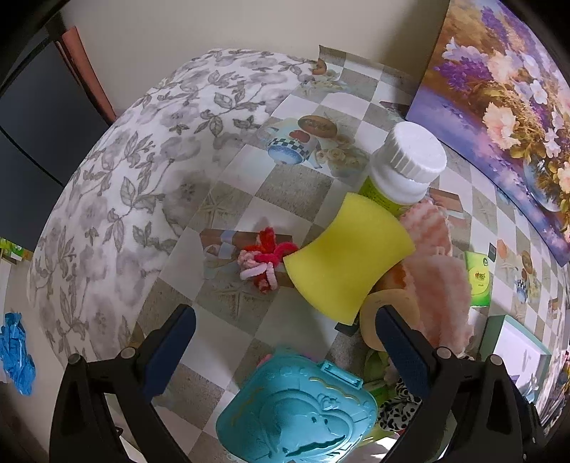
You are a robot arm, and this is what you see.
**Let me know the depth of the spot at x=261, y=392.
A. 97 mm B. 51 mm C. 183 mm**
A

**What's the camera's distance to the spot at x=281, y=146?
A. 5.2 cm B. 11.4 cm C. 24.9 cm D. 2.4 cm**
C

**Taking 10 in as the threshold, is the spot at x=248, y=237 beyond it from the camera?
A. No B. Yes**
A

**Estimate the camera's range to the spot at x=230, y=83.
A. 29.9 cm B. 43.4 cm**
A

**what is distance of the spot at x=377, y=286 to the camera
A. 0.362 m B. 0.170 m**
B

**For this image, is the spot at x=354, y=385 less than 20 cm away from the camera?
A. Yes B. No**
A

